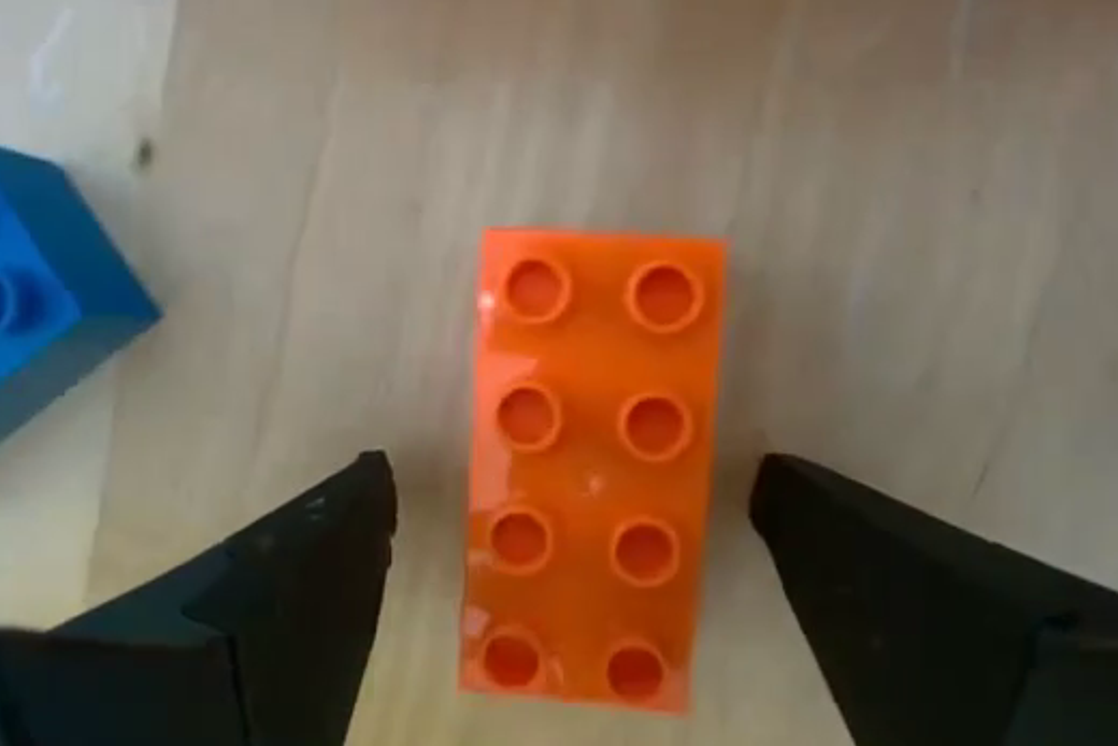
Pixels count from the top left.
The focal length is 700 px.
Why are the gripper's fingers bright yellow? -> The gripper's fingers are not bright yellow; they are dark, nearly black.
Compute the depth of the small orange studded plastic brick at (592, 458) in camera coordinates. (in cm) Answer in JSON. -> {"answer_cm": 8.1}
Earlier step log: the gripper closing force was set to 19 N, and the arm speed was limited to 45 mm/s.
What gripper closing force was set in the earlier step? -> 19 N
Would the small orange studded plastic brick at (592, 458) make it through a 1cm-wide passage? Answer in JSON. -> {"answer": false}
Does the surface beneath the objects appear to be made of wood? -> Yes, it does.
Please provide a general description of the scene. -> An orange studded plastic brick lies on a light wooden surface between two dark gripper fingers. Part of a blue plastic brick is visible at the left edge of the photo.
